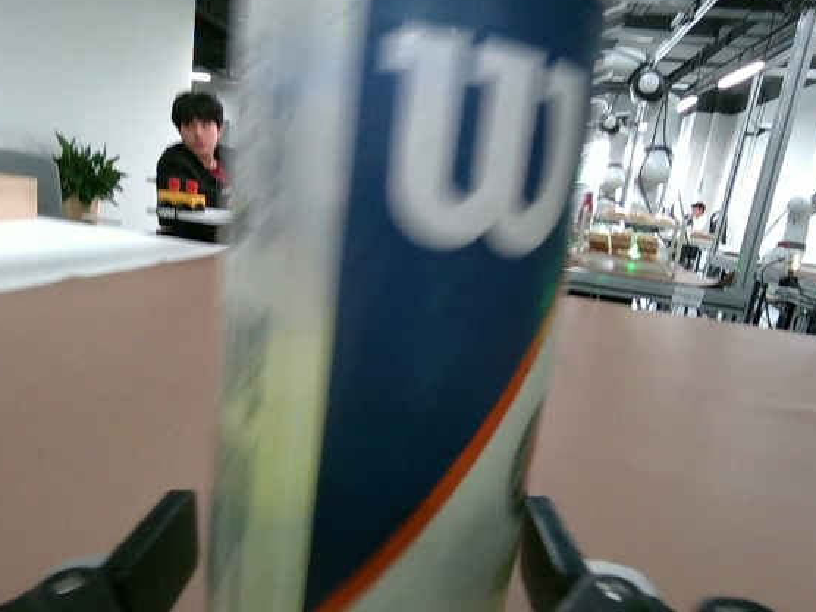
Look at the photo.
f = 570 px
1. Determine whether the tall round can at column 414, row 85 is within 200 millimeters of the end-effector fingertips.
Yes
